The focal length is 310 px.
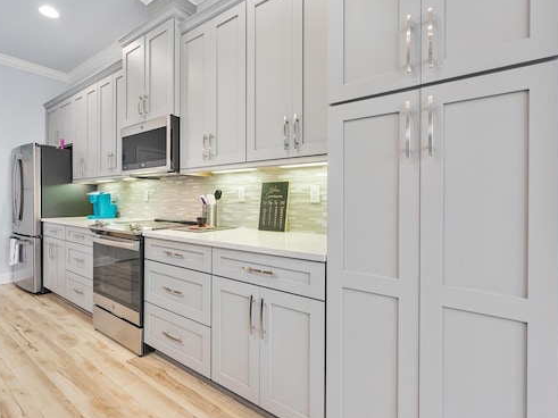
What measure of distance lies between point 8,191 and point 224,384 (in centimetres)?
386

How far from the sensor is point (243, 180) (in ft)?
7.86

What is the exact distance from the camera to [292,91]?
70.2 inches

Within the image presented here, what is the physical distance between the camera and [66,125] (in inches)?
143

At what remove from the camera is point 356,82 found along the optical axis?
124 cm

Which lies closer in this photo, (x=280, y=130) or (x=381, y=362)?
(x=381, y=362)

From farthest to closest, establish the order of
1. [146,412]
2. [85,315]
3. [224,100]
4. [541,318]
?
1. [85,315]
2. [224,100]
3. [146,412]
4. [541,318]

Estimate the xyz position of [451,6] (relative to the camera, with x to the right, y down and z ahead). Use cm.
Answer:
(58, -68, 106)

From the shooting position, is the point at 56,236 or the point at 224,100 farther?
the point at 56,236

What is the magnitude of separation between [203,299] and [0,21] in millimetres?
3473

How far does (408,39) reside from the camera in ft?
3.69

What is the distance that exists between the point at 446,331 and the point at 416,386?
0.24m

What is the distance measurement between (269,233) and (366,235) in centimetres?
95

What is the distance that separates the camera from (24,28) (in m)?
2.94

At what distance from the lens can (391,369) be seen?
47.4 inches

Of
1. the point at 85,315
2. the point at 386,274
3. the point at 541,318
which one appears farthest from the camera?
the point at 85,315

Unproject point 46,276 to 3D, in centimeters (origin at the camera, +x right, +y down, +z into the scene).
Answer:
(-262, 76, 329)

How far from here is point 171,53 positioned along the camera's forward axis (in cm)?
232

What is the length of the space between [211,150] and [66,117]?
2.71 m

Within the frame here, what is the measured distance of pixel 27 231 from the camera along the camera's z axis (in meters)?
3.35

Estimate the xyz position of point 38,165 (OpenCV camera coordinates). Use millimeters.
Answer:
(-2732, -495, 3277)

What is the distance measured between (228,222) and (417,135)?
66.2 inches

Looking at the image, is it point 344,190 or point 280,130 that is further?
point 280,130
